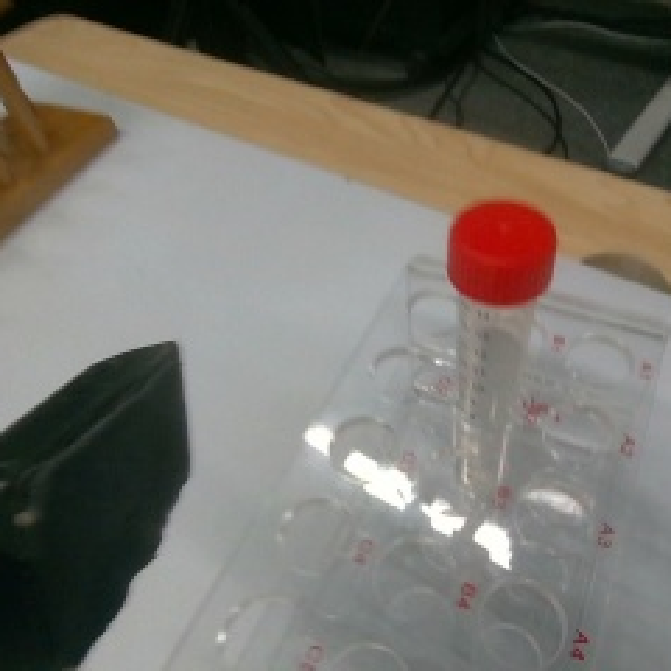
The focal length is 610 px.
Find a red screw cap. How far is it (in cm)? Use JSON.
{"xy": [501, 247], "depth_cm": 11.2}
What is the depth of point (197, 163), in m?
0.352
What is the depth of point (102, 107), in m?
0.397
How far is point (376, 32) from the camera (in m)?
1.430
